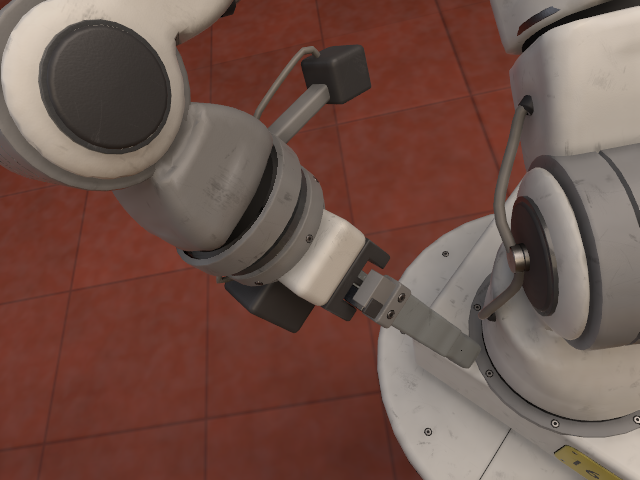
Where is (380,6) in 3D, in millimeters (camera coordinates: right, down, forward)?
(221, -852, 1843)

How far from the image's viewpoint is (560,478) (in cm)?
41.3

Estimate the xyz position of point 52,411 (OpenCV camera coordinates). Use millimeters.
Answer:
(-681, 436, 1286)

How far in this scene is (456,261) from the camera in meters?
0.530

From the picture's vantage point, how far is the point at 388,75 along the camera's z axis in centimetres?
165.8

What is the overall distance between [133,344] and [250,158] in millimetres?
1270

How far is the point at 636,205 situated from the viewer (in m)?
0.217

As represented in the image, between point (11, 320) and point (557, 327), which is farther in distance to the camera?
point (11, 320)

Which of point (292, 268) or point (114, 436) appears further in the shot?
point (114, 436)

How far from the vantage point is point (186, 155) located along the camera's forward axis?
0.593ft

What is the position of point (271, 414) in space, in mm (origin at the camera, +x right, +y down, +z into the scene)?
(-113, 406, 1176)

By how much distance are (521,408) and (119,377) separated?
3.827 feet

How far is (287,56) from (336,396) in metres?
1.208

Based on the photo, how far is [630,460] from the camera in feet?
1.108

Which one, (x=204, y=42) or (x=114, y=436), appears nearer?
(x=114, y=436)

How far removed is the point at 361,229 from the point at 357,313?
24.5 centimetres

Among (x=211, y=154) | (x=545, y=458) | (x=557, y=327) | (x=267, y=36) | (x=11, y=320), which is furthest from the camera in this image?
(x=267, y=36)

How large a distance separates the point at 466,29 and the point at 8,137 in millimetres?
1790

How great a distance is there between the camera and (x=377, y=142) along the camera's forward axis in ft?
5.003

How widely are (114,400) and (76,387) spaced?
0.122 m

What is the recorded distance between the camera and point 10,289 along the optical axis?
4.956ft

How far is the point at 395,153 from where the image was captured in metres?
1.491

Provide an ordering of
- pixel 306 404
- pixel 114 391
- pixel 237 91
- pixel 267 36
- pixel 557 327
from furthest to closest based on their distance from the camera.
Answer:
1. pixel 267 36
2. pixel 237 91
3. pixel 114 391
4. pixel 306 404
5. pixel 557 327
